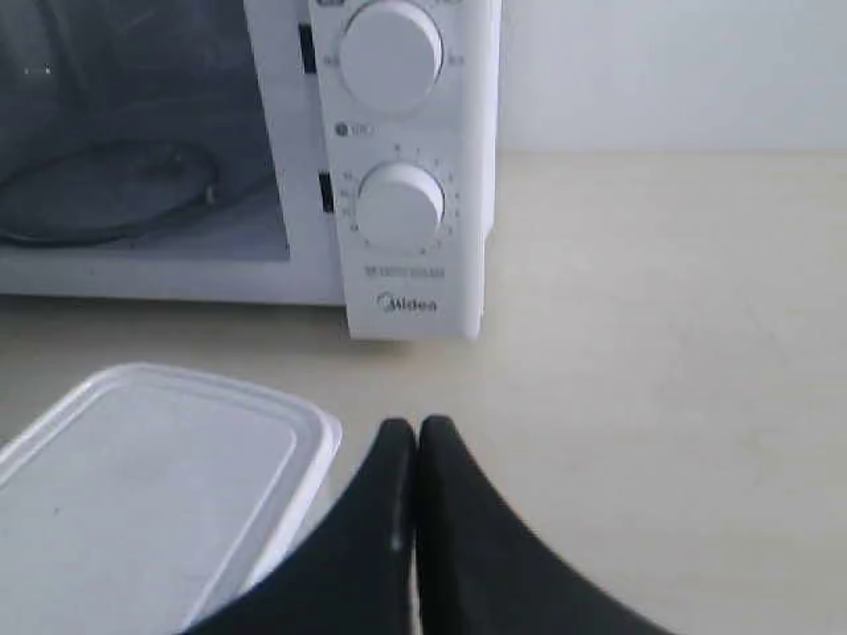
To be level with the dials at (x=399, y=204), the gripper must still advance 22.5 cm.
